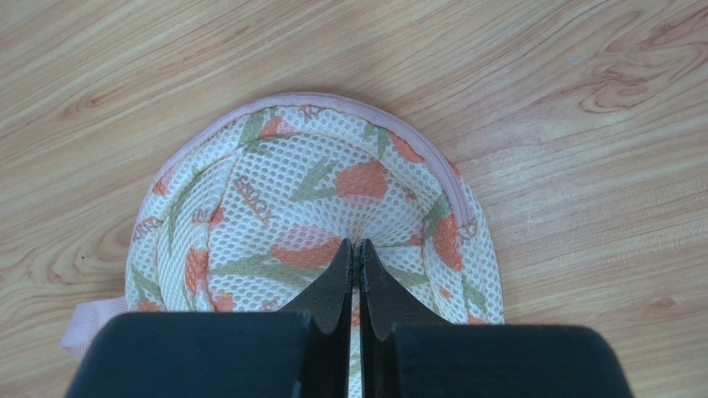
[INFO] lateral correction for the laundry bag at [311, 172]: left
[INFO] fingertip distance (the pink strap): 16 centimetres
